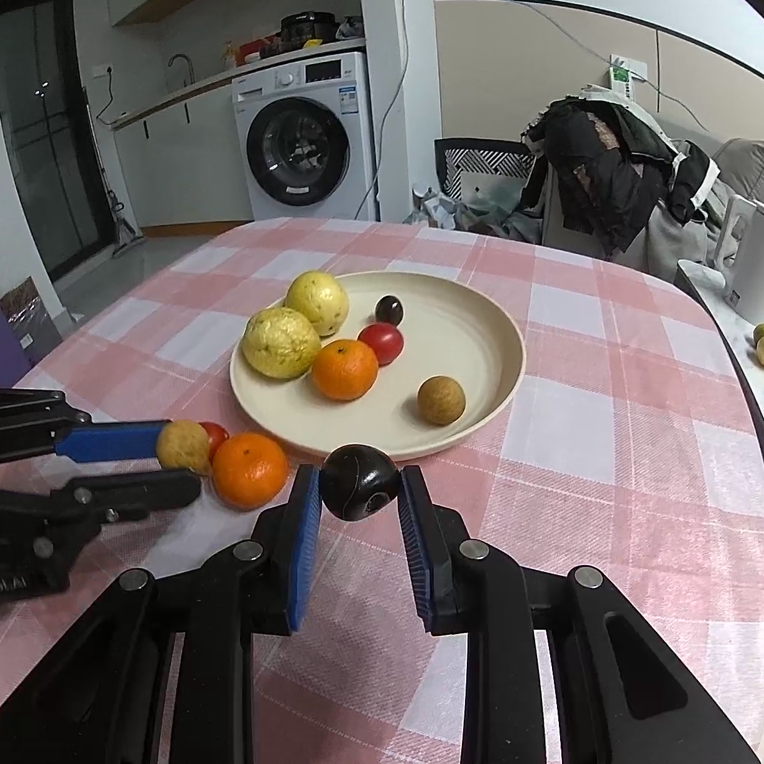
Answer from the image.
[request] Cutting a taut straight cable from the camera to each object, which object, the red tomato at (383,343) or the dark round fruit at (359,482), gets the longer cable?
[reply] The red tomato.
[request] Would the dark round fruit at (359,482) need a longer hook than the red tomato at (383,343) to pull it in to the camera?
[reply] No.
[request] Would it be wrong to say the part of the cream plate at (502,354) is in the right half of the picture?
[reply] No.
